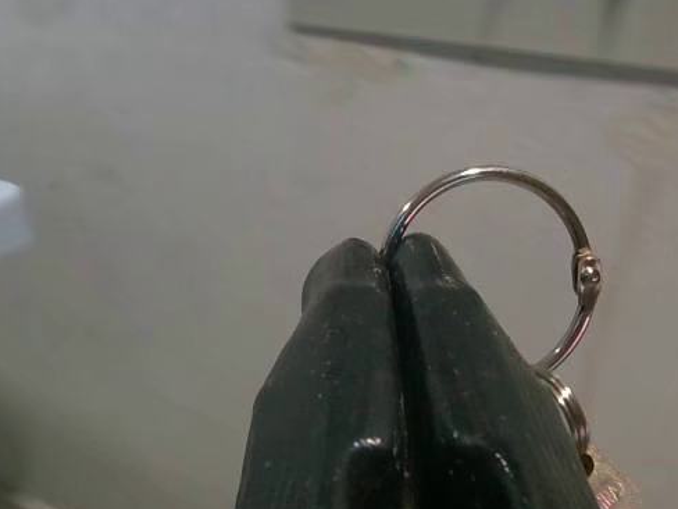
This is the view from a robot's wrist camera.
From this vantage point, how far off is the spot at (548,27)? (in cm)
35.5 cm
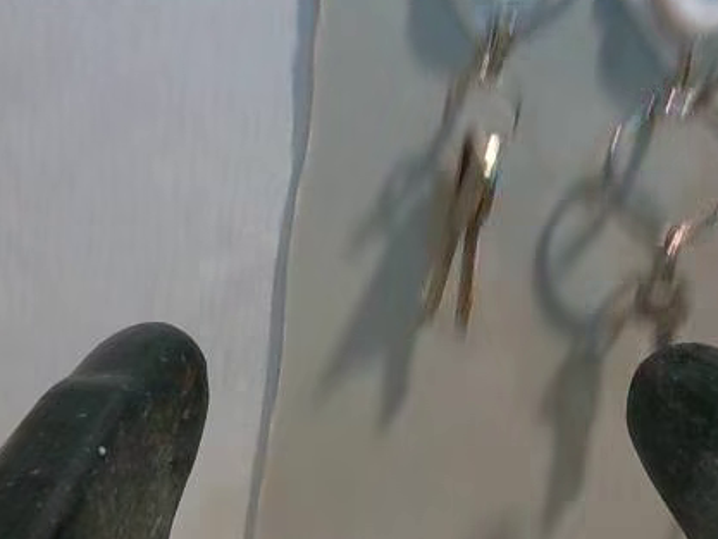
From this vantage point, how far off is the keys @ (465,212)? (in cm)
20.9 cm
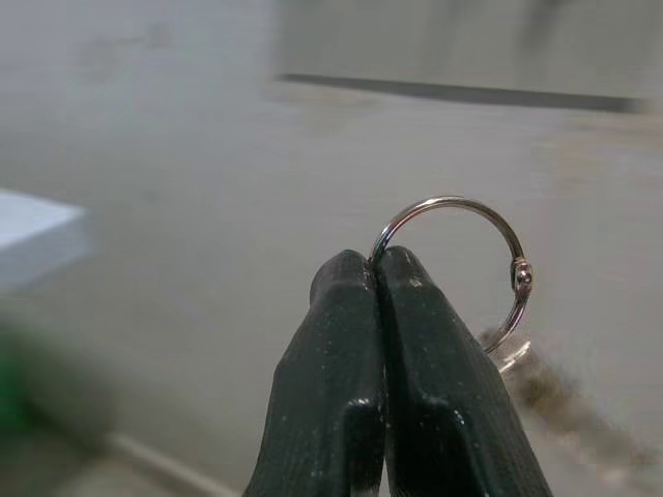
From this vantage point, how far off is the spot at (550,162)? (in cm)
36.2 cm
